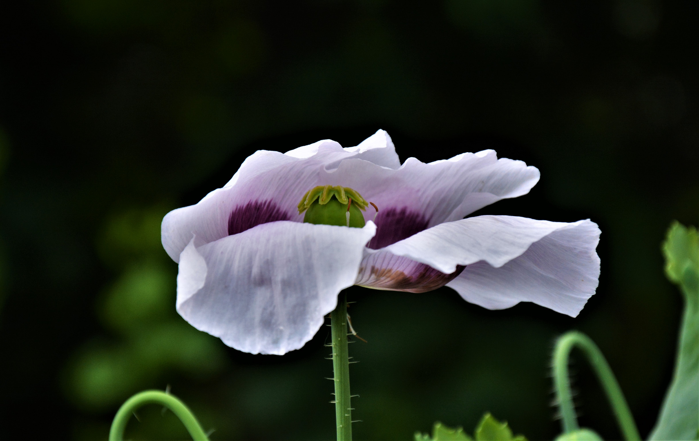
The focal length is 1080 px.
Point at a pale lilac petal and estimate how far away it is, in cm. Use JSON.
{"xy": [271, 189], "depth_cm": 25.3}
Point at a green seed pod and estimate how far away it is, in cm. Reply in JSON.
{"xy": [333, 206], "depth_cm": 24.7}
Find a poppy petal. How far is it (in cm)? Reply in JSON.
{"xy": [269, 282], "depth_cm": 22.3}
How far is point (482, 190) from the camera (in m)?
0.255
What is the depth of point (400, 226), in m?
0.266
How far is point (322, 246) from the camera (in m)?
0.221
